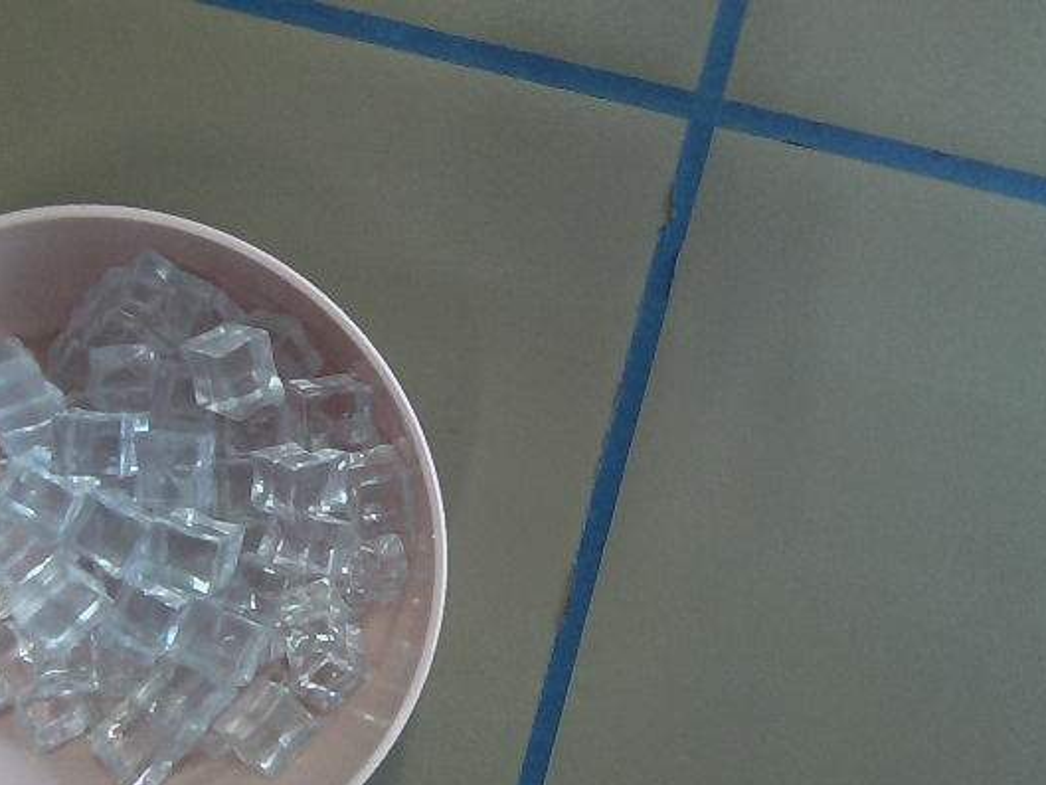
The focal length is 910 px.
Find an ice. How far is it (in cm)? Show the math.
Position in the image: (228, 356)
Endpoints: (219, 326), (248, 416)
Size in the image = √((248 - 219)² + (416 - 326)²) = 95 px
Real size ≈ 3.0 cm
Distance = focal length × real size / size in the image = 910 × 3.0 / 95 = 28.7 cm
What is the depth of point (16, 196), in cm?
34.9
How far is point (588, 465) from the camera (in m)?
0.353
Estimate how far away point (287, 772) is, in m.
0.307
